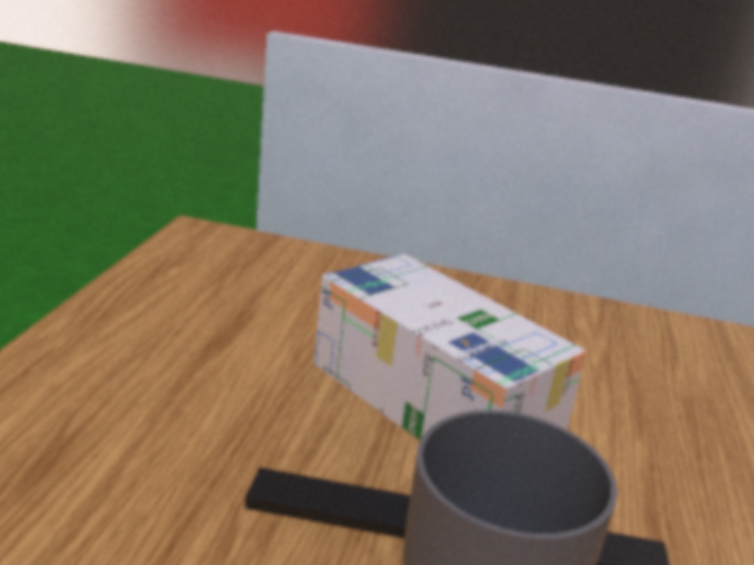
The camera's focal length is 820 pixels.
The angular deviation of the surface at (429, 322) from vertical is 90°.
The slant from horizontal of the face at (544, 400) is 90°.
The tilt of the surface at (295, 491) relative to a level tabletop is 0°.
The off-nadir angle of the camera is 65°.
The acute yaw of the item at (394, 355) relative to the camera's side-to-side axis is 48°.
